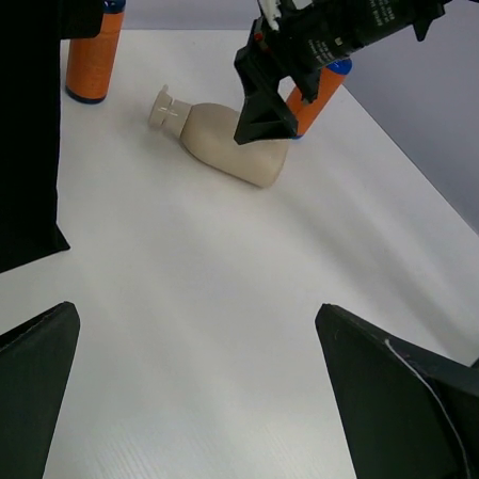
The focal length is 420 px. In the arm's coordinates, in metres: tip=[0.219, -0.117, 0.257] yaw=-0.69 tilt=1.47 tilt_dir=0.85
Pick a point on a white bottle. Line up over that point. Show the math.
White bottle: pixel (204, 127)
Where the gripper would land: (95, 441)
Error right in the image ~ 0.070 m
Error up in the image ~ 0.370 m
Image right, in the arm's axes = (cos(yaw), sin(yaw)) = (cos(-0.69), sin(-0.69)) = (0.771, -0.637)
Image up, in the arm's axes = (-sin(yaw), cos(yaw)) = (0.637, 0.771)
Move = error right * image right + error up * image up = 0.070 * (0.771, -0.637) + 0.370 * (0.637, 0.771) = (0.290, 0.241) m
Goal = tip + move = (0.219, -0.117) + (0.290, 0.241) = (0.509, 0.124) m
Distance to move = sqrt(0.290**2 + 0.241**2) = 0.377 m
Already lined up (within 0.02 m)? 0.377 >= 0.02, so no
